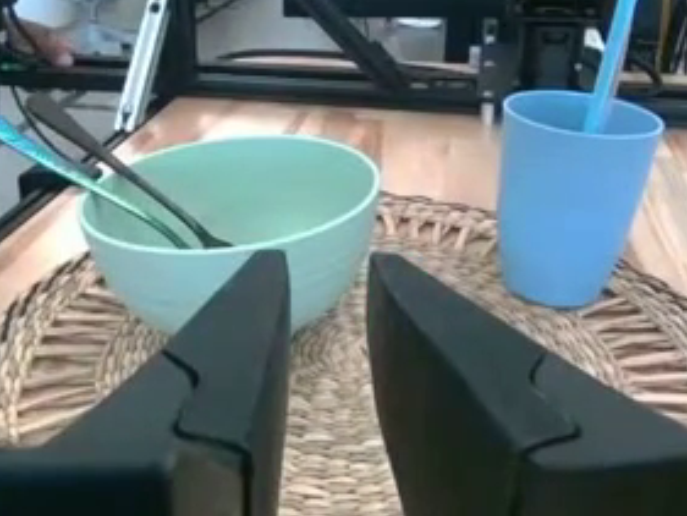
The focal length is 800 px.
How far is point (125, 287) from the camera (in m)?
0.34
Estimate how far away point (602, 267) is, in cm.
42.1
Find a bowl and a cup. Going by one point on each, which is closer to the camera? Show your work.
Bowl: at (282, 191), depth ≈ 45.5 cm
Cup: at (575, 172), depth ≈ 38.9 cm
Compare the depths: 38.9 < 45.5
Closer to the camera: cup
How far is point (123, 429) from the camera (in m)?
0.06
